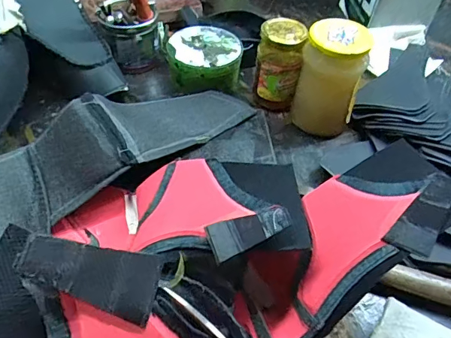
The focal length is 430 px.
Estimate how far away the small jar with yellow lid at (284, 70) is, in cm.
56.9
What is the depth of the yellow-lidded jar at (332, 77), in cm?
54.0
